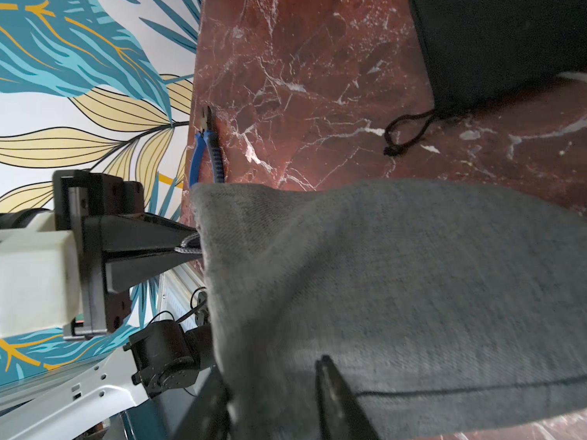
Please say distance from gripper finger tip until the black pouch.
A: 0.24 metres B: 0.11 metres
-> A
